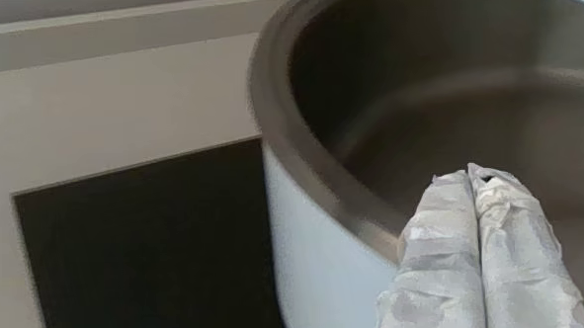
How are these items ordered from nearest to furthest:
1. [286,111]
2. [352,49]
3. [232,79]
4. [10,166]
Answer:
[286,111] < [352,49] < [10,166] < [232,79]

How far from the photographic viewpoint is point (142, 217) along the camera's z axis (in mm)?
348

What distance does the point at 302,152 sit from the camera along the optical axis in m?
0.185

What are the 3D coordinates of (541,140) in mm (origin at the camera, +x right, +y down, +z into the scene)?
(142, -14, 346)

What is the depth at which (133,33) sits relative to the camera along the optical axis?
20.90 inches

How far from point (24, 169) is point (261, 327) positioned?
193 millimetres

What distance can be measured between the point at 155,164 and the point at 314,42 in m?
0.152

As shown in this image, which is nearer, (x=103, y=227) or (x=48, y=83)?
(x=103, y=227)

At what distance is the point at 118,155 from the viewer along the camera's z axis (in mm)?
403

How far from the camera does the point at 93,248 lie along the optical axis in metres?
0.330

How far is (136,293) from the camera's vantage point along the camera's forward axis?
0.299 metres

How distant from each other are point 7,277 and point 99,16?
26.4cm

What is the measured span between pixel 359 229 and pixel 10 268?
0.728ft

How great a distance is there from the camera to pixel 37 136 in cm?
42.6

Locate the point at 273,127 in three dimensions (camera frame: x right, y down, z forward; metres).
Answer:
(-0.005, -0.011, 0.201)

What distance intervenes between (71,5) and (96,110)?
141 millimetres

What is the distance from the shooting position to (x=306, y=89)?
275 mm

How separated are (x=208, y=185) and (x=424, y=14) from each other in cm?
15.0

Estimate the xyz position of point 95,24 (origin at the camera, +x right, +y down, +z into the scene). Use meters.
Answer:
(-0.140, -0.102, 0.520)

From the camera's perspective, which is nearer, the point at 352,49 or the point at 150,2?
the point at 352,49

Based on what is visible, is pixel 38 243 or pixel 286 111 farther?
pixel 38 243

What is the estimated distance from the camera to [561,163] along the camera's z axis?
0.339m

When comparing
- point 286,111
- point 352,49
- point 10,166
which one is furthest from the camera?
point 10,166
